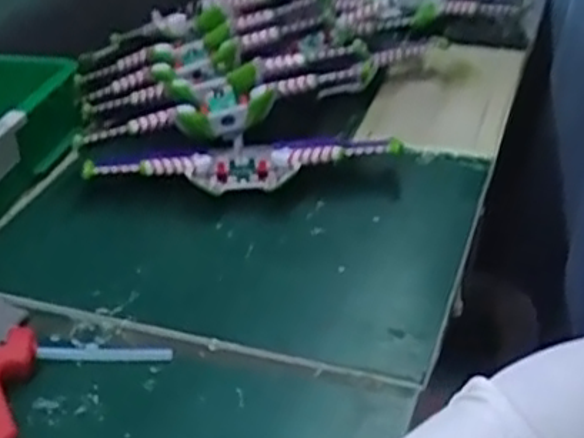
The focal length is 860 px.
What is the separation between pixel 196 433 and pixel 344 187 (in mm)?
314

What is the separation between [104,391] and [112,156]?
12.26 inches

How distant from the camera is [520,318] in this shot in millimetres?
1325

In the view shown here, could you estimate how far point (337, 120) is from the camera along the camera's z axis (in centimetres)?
97.1

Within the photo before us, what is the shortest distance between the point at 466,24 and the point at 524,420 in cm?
78.5

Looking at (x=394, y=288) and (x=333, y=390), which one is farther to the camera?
(x=394, y=288)

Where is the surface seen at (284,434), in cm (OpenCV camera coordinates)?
(-0.4, 13.9, 54.6)

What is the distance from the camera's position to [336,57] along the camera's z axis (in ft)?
2.85

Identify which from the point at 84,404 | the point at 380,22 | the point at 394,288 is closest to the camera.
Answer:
the point at 84,404

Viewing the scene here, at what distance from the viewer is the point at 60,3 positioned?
4.552 feet

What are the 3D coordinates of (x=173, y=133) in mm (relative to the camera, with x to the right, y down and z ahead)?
(-115, -83, 829)

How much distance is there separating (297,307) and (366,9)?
493 millimetres

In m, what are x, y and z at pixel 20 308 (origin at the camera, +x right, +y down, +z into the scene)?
(-0.211, 0.070, 0.649)

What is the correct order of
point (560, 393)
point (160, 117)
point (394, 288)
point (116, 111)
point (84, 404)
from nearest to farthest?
point (560, 393) < point (84, 404) < point (394, 288) < point (160, 117) < point (116, 111)

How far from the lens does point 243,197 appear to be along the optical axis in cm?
77.1

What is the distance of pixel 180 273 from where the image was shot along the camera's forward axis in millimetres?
689

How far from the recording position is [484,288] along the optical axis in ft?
4.27

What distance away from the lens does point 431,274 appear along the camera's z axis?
0.73 metres

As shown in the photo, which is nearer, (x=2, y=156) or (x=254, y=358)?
(x=254, y=358)

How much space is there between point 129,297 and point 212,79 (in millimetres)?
267

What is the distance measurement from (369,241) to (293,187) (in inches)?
3.78

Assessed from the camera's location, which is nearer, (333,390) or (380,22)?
(333,390)

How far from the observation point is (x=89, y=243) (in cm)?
70.7
